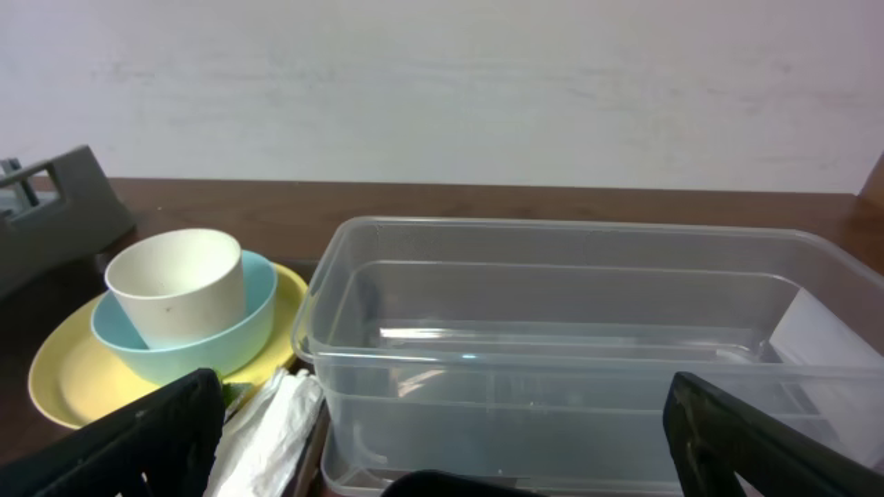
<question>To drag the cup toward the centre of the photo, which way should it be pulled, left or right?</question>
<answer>right</answer>
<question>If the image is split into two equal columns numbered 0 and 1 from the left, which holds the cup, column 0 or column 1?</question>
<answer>column 0</answer>
